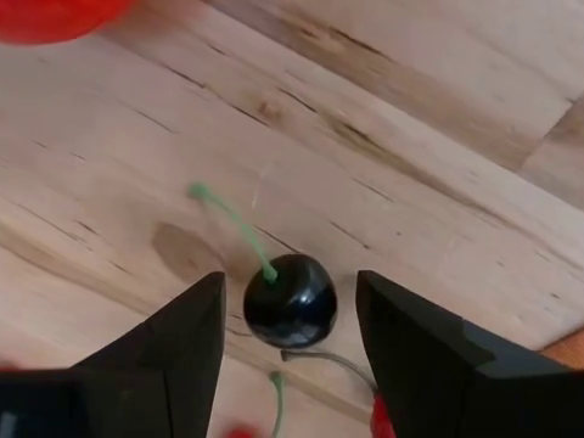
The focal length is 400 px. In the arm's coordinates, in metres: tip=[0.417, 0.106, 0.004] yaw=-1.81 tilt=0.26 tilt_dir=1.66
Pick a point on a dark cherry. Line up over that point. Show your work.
Dark cherry: pixel (290, 301)
Where the gripper would land: (297, 286)
Error right in the image: about -0.001 m
Error up in the image: about 0.000 m
Image right, in the arm's axes = (cos(yaw), sin(yaw)) = (cos(-1.81), sin(-1.81)) = (-0.237, -0.972)
Image up, in the arm's axes = (-sin(yaw), cos(yaw)) = (0.972, -0.237)
Move = error right * image right + error up * image up = -0.001 * (-0.237, -0.972) + 0.000 * (0.972, -0.237) = (0.000, 0.001) m
New position = tip + move = (0.417, 0.106) + (0.000, 0.001) = (0.417, 0.107) m
Length of the move = sqrt(0.000^2 + 0.001^2) = 0.001 m
Lined up before moving (within 0.02 m)? 0.001 < 0.02, so yes
